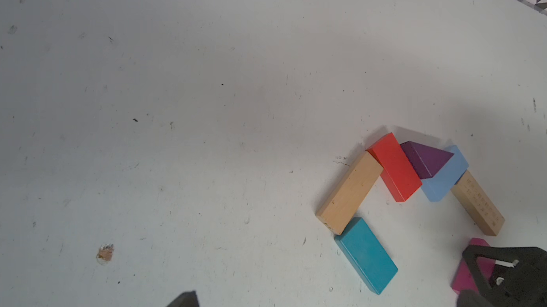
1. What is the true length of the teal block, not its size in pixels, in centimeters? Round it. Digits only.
6
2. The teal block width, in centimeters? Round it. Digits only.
3
